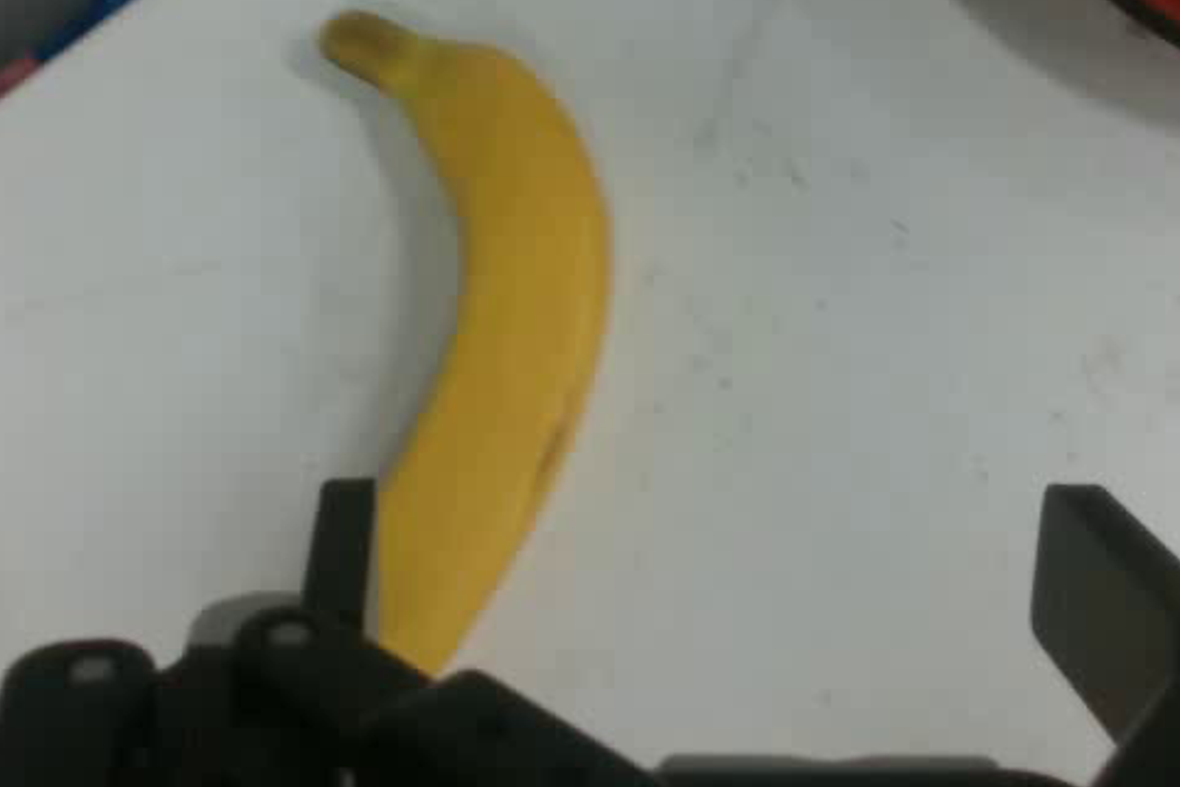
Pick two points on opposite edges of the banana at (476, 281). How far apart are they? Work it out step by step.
Actual size ~ 14.4 cm
Endpoints: (457, 39), (500, 581)
Size in the image = sqrt((500 - 457)**2 + (581 - 39)**2) = 544 px
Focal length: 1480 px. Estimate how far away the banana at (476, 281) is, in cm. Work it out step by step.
Depth = focal length * actual size / size in the image = 1480 * 14.4 / 544 = 39.2 cm
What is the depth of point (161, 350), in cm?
41.0
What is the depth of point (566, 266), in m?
0.38
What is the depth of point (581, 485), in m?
0.40
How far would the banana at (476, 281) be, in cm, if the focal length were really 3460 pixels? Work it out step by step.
Depth = focal length * actual size / size in the image = 3460 * 14.4 / 544 = 91.6 cm
